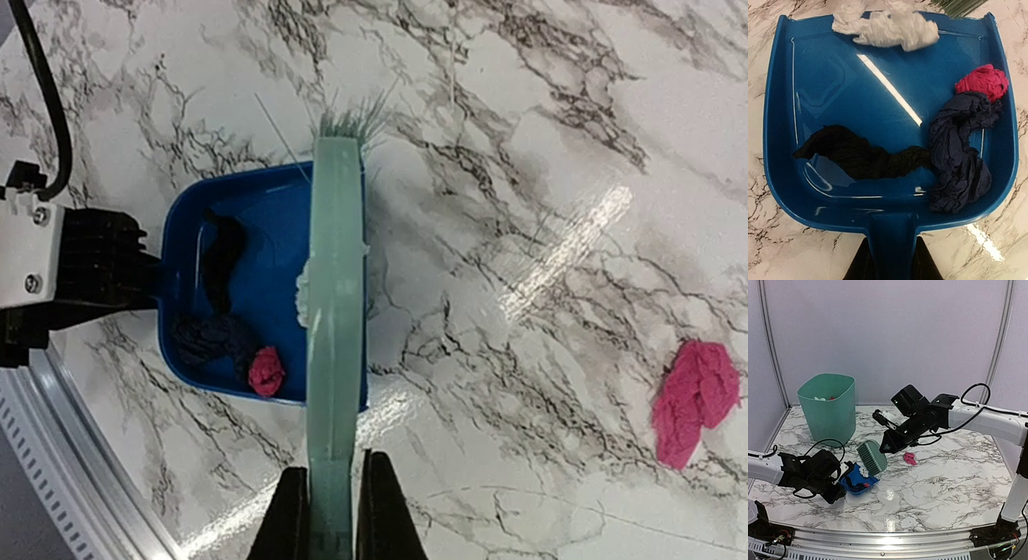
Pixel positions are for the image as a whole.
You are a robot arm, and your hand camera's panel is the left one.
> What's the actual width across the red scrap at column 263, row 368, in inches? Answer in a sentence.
The real-world width of the red scrap at column 263, row 368 is close to 0.7 in.
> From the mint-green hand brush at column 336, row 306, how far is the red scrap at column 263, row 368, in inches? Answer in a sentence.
Measured point to point, the mint-green hand brush at column 336, row 306 and the red scrap at column 263, row 368 are 6.3 in apart.
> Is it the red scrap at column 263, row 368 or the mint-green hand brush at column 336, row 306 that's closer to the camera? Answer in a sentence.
Between the red scrap at column 263, row 368 and the mint-green hand brush at column 336, row 306, the one closer to the camera is the mint-green hand brush.
